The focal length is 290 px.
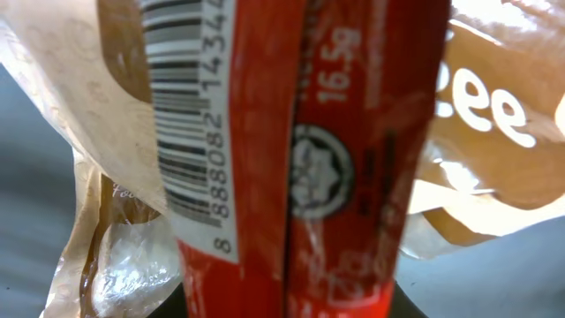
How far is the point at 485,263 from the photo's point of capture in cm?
13.7

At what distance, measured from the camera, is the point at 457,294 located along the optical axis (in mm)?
142

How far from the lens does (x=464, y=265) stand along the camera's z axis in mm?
137

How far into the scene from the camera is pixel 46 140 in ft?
0.399

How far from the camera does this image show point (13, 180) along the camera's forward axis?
0.418 ft

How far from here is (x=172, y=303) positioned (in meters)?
0.060

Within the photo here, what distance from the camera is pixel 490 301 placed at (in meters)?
0.143

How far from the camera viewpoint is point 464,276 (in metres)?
0.139
